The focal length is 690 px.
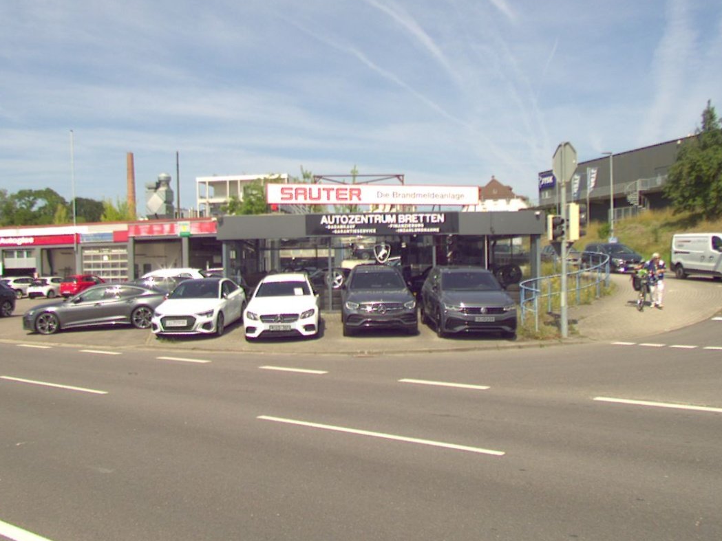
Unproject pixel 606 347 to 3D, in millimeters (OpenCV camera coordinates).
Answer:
(5364, 1638, 15471)

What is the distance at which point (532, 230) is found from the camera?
23.0m

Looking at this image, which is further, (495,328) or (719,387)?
(495,328)

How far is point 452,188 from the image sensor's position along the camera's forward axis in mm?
25688

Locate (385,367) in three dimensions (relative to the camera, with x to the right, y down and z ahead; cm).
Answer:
(45, 181, 1320)

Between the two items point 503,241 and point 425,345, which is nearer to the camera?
point 425,345

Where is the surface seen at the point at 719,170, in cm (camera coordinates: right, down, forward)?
(2572, -700, 5134)

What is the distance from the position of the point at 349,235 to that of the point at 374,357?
7794mm

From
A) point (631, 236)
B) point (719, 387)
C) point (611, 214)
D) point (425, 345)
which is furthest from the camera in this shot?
point (611, 214)

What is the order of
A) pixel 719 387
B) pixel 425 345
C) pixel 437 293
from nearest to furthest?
pixel 719 387
pixel 425 345
pixel 437 293

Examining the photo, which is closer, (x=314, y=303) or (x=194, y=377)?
(x=194, y=377)

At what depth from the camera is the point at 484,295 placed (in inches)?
663

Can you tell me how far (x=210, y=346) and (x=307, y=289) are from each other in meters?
3.00

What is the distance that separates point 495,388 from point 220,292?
10.4 metres

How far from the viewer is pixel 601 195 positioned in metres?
81.2

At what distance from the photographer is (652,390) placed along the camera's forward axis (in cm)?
1021

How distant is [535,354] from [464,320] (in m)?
2.02

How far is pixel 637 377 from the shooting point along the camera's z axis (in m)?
11.3

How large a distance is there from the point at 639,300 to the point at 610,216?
63.6 meters

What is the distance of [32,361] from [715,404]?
1257cm

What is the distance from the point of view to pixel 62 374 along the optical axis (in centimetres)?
1192

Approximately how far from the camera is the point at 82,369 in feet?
42.3

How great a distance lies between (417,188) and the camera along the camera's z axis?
25.3m
